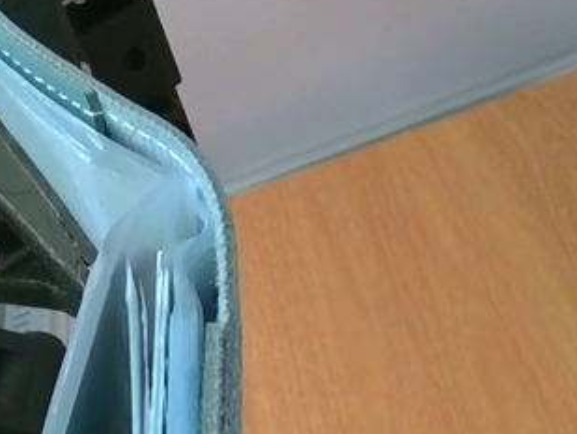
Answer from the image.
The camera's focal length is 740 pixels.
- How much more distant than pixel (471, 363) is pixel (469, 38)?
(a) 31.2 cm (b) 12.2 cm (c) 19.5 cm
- (c)
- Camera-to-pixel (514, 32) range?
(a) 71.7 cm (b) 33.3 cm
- (a)
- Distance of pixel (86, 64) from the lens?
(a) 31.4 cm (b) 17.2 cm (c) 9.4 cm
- (b)
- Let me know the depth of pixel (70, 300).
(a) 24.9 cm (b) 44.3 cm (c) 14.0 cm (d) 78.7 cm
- (c)
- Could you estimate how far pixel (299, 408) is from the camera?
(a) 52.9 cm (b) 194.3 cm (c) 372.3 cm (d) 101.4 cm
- (a)
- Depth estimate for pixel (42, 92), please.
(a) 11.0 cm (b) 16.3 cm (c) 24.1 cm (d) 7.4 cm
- (a)
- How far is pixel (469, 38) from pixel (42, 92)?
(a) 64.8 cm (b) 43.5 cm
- (a)
